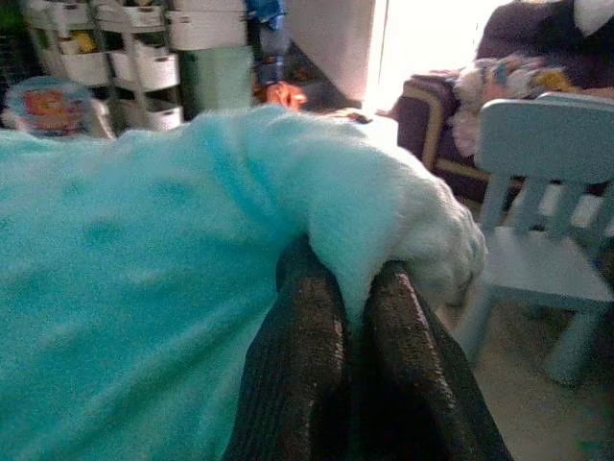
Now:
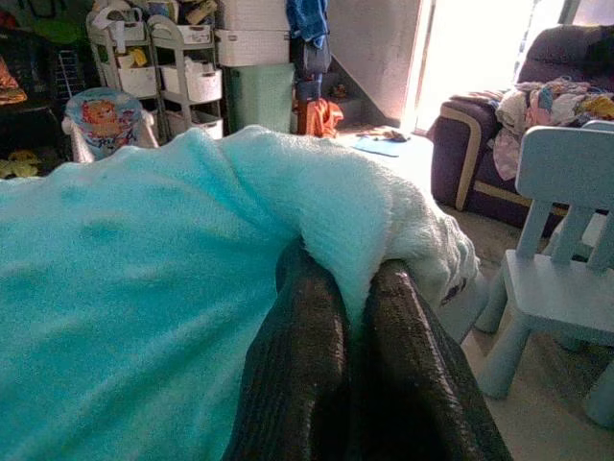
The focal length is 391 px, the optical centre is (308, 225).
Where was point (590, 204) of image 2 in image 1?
[544, 174]
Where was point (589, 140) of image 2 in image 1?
[544, 112]
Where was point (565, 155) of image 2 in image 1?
[521, 127]
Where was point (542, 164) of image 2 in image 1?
[500, 138]
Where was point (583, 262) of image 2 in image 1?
[541, 231]
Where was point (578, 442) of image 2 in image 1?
[541, 402]
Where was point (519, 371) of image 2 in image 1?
[486, 340]
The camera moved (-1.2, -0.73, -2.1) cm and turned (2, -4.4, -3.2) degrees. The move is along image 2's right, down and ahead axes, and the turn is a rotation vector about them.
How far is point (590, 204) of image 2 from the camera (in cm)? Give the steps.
Match in image 1: (544, 174)
Lens distortion: small
With the camera's turn undone = (544, 174) rotated by (-2, 4.4, 3.2) degrees = (588, 200)
Parallax in y = 200 - 204 = -4 px, too small to triangulate
Estimated depth: about 100.7 cm
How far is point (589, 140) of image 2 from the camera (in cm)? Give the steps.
Match in image 1: (544, 112)
Lens distortion: small
With the camera's turn undone = (544, 112) rotated by (-2, 4.4, 3.2) degrees = (591, 136)
Parallax in y = 136 - 140 = -4 px, too small to triangulate
Estimated depth: about 95.3 cm
